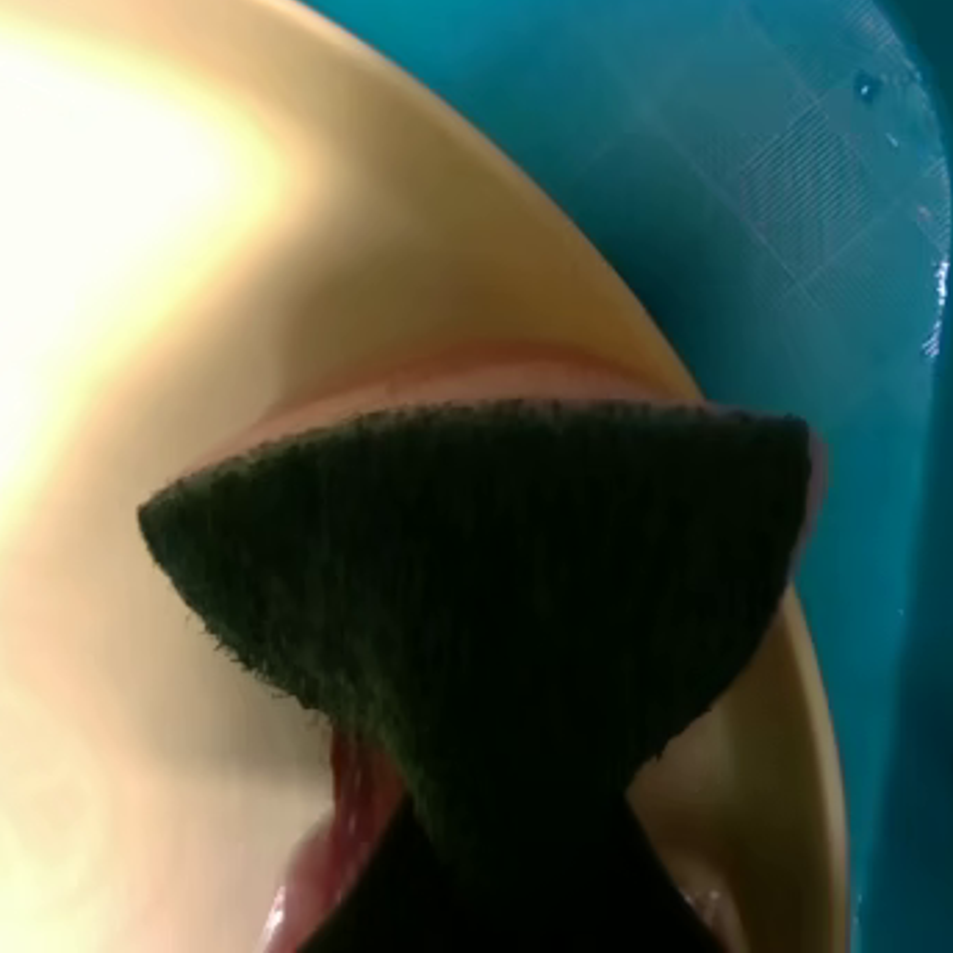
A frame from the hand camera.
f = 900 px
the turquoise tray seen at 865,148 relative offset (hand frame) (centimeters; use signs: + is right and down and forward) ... (3.5, -6.1, 2.2)
